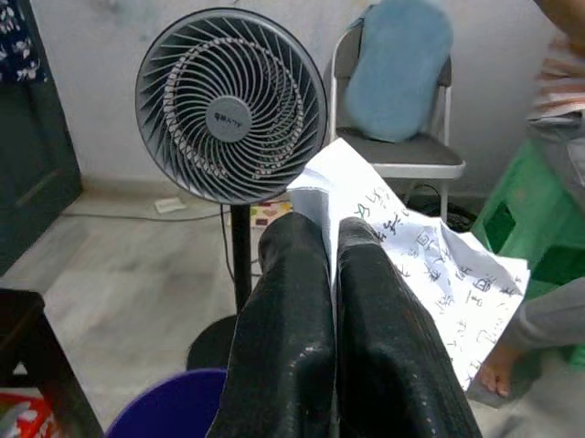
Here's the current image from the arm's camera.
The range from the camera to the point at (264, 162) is 20.7 in.
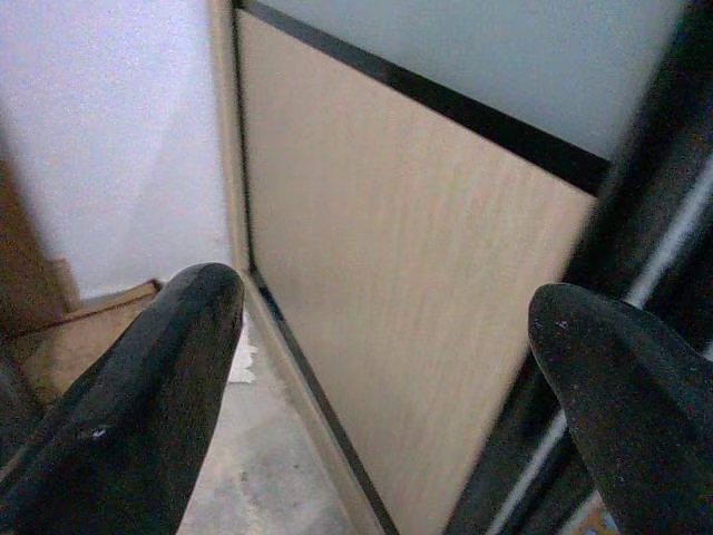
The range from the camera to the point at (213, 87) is 37.0 in.
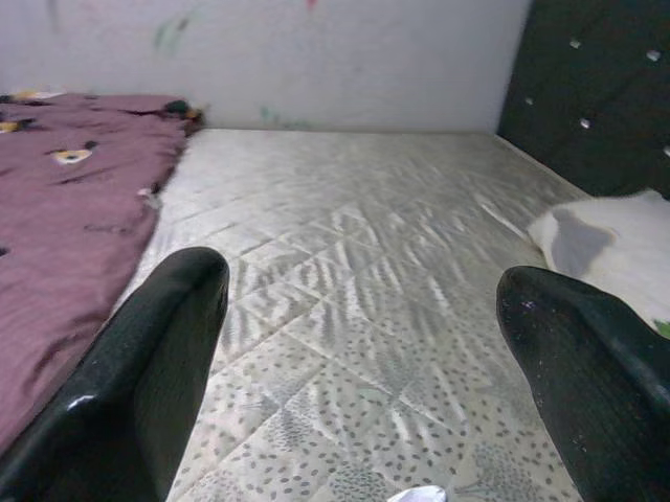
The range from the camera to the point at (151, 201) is 36.0 in.
